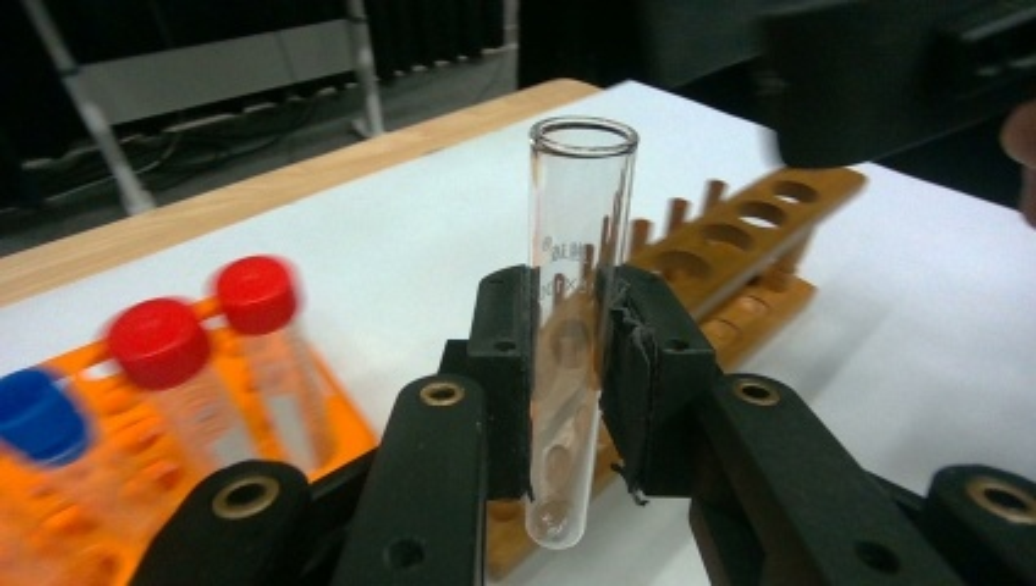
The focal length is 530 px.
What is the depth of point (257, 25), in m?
1.757
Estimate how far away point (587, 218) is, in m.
0.075
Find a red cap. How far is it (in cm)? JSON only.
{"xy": [157, 335], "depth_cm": 11.6}
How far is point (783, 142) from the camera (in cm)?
8.2
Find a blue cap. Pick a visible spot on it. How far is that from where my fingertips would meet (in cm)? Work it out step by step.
Where the fingertips would meet: pixel (566, 324), depth ≈ 11.2 cm
Blue cap: pixel (40, 421), depth ≈ 10.9 cm
Ahead = object depth − fingertip depth = 10.9 − 11.2 = -0.3 cm
Right of the fingertips ≈ -11.0 cm
Down from the fingertips ≈ 2.0 cm
Total distance = √(ahead² + right² + down²) = √((-0.3)² + (-11.0)² + 2.0²) = 11.2 cm
